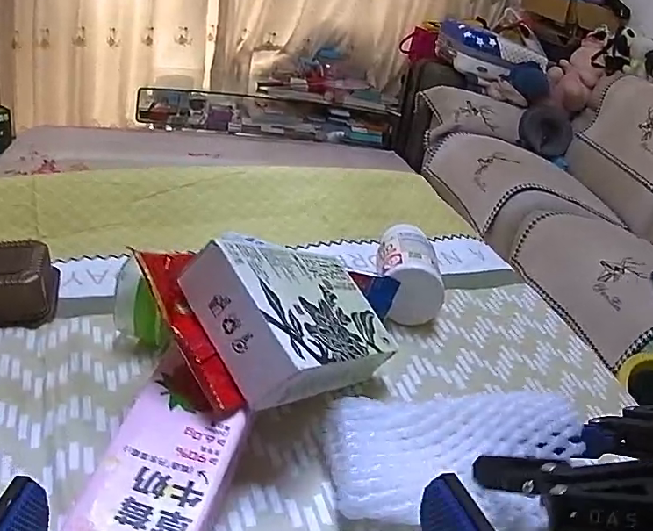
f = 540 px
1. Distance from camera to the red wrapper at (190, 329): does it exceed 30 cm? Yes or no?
no
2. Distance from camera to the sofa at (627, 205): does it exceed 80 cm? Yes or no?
yes
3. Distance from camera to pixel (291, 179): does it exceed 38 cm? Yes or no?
yes
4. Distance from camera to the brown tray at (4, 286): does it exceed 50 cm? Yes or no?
no
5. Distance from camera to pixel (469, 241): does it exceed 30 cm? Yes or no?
yes
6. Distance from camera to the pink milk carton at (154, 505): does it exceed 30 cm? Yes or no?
no
